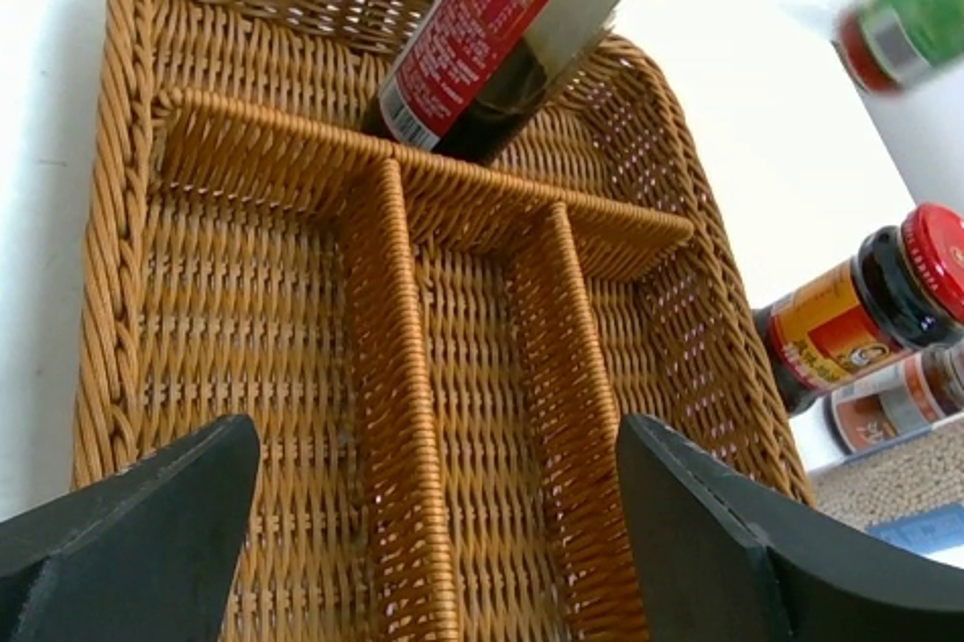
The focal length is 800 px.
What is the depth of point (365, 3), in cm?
38.9
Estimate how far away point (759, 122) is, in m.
0.622
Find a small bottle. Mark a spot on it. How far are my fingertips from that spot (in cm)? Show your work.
Where the fingertips would meet: at (433, 432), depth ≈ 14.9 cm
Small bottle: at (924, 283), depth ≈ 35.8 cm
Forward = object depth - fingertip depth = 35.8 - 14.9 = 20.9 cm
Right of the fingertips ≈ 21.7 cm
Down from the fingertips ≈ -4.4 cm
Distance = √(forward² + right² + down²) = √(20.9² + 21.7² + (-4.4)²) = 30.4 cm
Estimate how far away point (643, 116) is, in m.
0.445
